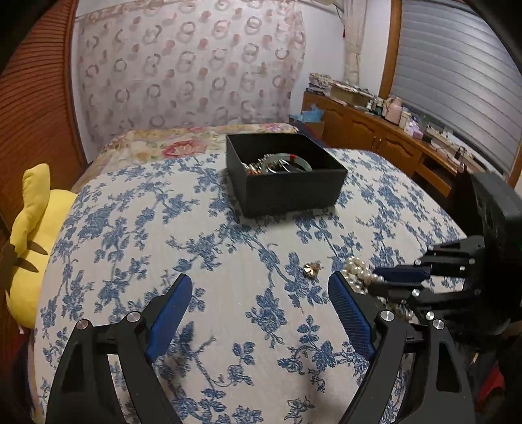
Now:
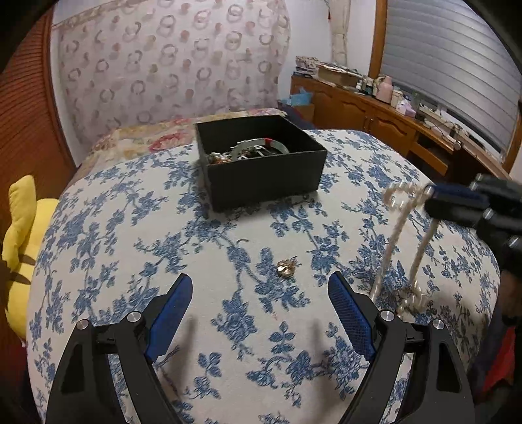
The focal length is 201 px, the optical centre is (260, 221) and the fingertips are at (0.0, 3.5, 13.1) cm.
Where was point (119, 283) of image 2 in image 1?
[151, 276]
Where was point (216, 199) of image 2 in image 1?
[249, 207]
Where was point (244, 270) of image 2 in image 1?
[275, 270]
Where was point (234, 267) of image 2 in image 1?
[266, 267]
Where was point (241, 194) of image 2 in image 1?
[271, 203]
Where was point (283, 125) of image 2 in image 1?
[307, 143]
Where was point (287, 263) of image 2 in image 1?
[312, 266]
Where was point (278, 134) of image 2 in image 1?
[301, 151]
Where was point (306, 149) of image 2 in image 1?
[327, 167]
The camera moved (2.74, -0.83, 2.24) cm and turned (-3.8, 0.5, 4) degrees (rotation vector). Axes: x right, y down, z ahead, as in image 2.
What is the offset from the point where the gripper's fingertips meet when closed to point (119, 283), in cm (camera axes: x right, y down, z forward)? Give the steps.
Match in image 1: (151, 276)
Lens distortion: too large to triangulate
Depth by eye ≈ 14.0 cm
Right of the camera ≈ -12.6 cm
Down from the camera ≈ 5.5 cm
From the fingertips = (right, down, depth) - fingertips = (-12.6, 5.5, 14.0) - (0.0, 3.5, 13.1) = (-12.6, 2.0, 0.9) cm
Between the fingers? no
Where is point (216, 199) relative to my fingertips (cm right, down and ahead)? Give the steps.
Match in image 1: (249, 207)
Lens distortion: small
Without the rotation = (249, 207) rotated by (3.8, -0.5, -4) degrees = (246, 194)
Disparity in x = 246 - 216 = 30 px
Pixels from centre = 246 - 260 = -14 px
Depth = (focal length * move right - pixels from centre * move ahead) / disparity = (201 * 2.74 - (-14) * 2.24) / 30 = (550.74 - (-31.36)) / 30 = 582.1 / 30 = 19.4 cm
Right of the camera ≈ -4.4 cm
Down from the camera ≈ -2.2 cm
From the fingertips = (right, down, depth) - fingertips = (-4.4, -2.2, 19.4) - (0.0, 3.5, 13.1) = (-4.4, -5.7, 6.3) cm
Between the fingers? no
